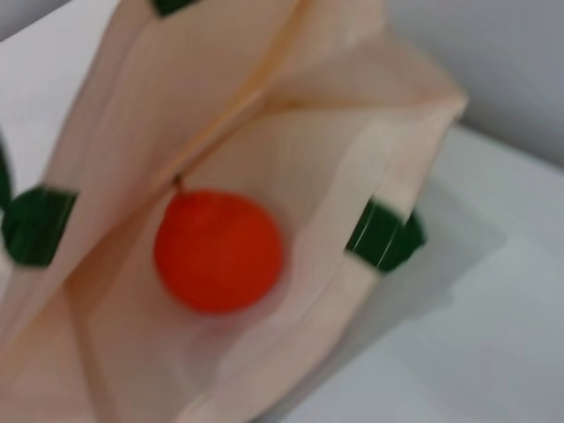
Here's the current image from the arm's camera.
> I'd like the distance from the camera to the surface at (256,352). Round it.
33 centimeters.
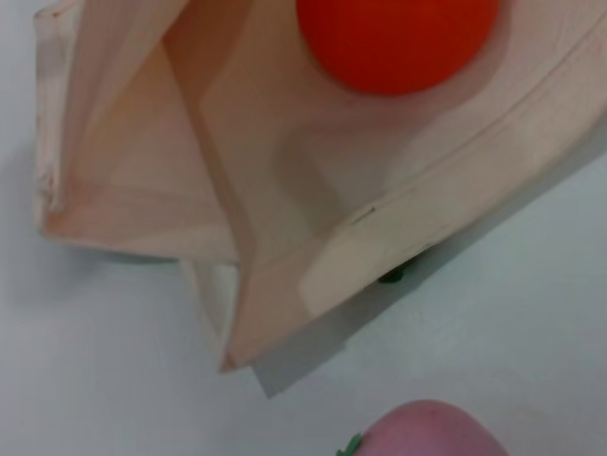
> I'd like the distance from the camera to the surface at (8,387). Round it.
29 centimeters.
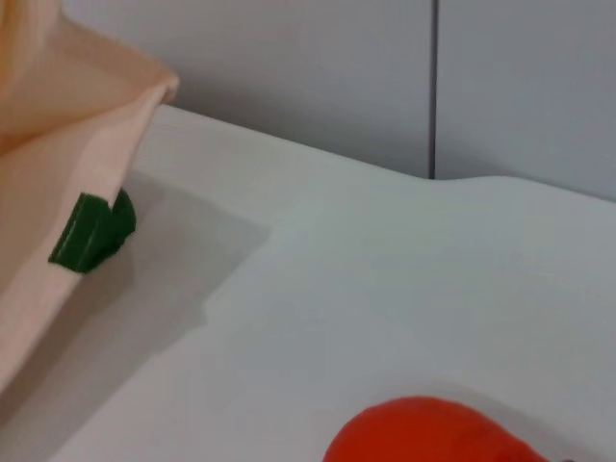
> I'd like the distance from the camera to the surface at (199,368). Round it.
31 centimeters.
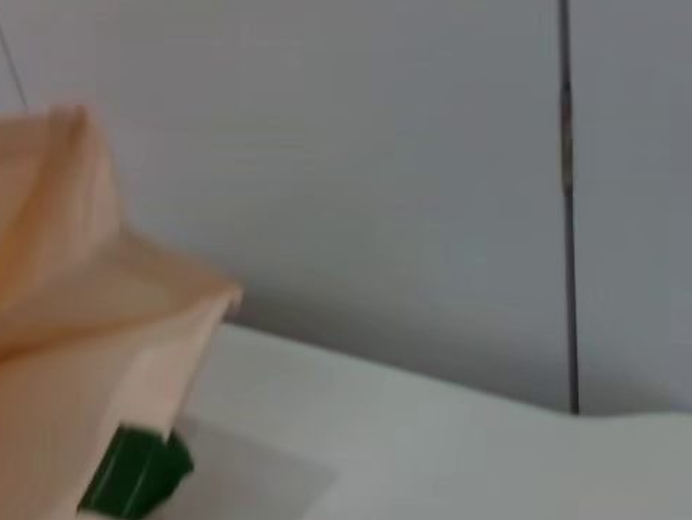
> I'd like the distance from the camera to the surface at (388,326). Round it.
53 centimeters.
